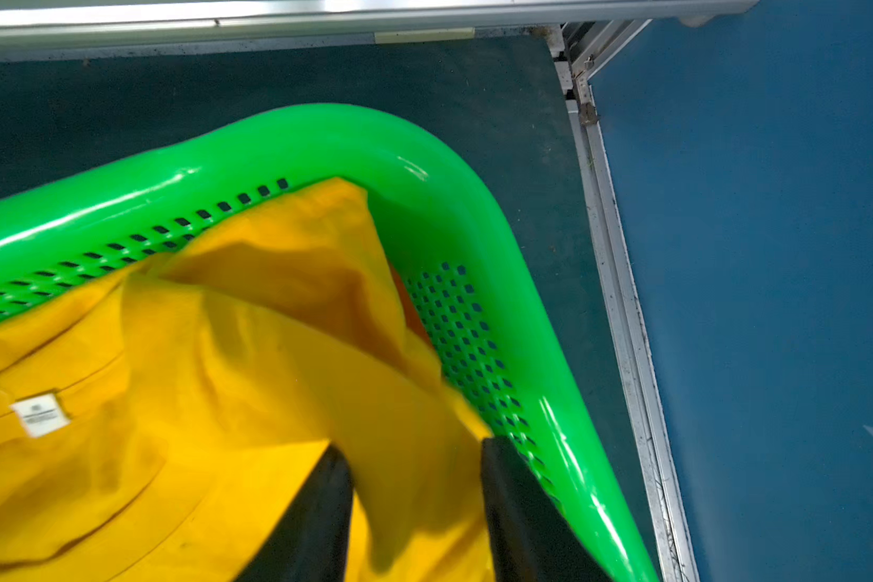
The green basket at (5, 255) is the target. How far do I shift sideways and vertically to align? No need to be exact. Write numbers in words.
One hundred thirty-eight millimetres to the left, then thirty-nine millimetres up.
